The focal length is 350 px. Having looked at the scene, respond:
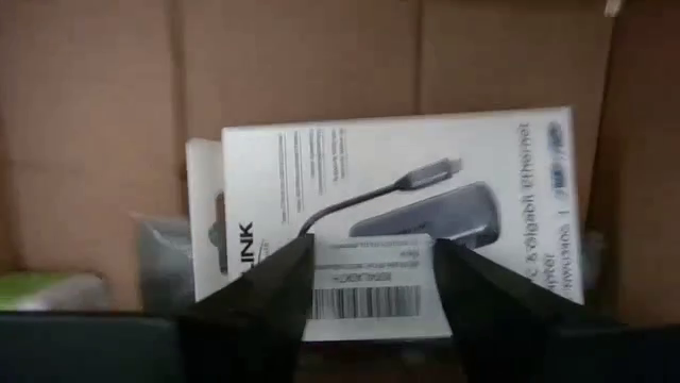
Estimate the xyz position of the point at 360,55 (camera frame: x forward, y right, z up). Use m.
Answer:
(0.140, 0.007, 0.057)

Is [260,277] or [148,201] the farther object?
[148,201]

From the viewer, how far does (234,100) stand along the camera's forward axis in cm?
14.3

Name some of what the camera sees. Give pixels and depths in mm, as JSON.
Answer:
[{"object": "white retail package", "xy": [426, 192], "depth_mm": 112}]

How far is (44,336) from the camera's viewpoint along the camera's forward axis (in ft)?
0.12

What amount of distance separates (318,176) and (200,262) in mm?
55

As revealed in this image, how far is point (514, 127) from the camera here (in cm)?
11.1

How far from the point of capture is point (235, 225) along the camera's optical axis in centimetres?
11.4

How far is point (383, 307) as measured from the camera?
0.11 m

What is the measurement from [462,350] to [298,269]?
0.05 metres

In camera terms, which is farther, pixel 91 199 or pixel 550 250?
pixel 91 199

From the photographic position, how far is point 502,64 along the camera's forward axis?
0.454 feet

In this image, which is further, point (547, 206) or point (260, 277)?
point (547, 206)

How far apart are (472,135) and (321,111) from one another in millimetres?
61

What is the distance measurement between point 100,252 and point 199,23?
0.11 meters

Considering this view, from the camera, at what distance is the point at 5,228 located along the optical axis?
0.15m

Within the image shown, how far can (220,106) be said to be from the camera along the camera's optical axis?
14.3 centimetres

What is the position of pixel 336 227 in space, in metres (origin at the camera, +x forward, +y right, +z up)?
(0.113, -0.002, -0.010)
